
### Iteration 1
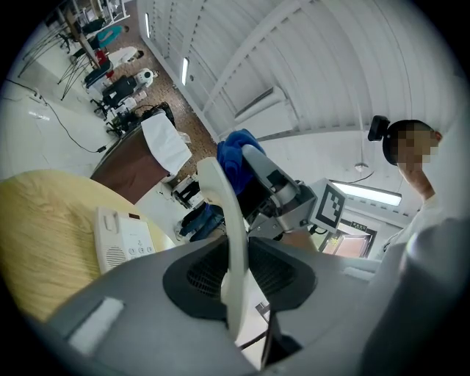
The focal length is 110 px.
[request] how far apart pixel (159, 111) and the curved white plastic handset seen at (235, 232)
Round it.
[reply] Roughly 1.5 metres.
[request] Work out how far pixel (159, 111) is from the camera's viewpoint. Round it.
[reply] Roughly 1.0 metres.
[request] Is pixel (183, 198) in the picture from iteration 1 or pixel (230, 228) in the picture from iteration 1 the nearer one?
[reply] Pixel (230, 228) in the picture from iteration 1.

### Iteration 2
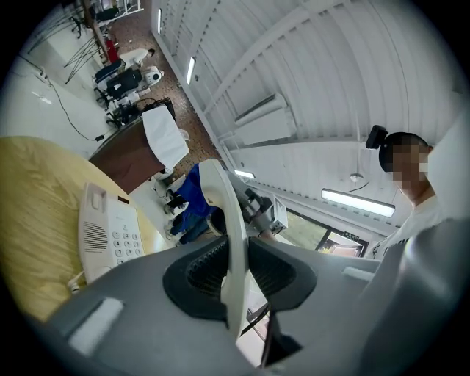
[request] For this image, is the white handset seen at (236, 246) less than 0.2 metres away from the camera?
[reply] Yep.
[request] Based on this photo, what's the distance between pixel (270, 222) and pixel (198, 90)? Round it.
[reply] Roughly 4.9 metres.
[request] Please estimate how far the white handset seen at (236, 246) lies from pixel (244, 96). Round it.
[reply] Roughly 3.0 metres.
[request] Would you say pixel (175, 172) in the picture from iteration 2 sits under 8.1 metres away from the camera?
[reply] Yep.
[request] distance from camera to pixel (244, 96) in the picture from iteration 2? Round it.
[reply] Roughly 2.2 metres.
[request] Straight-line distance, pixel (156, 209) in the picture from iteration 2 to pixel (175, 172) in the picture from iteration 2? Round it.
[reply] Roughly 2.0 metres.
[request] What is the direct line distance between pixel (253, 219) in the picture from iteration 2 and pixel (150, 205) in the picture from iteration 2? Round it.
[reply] Roughly 2.4 metres.
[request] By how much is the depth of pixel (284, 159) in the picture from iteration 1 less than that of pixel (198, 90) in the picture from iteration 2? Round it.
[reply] 0.5 metres.
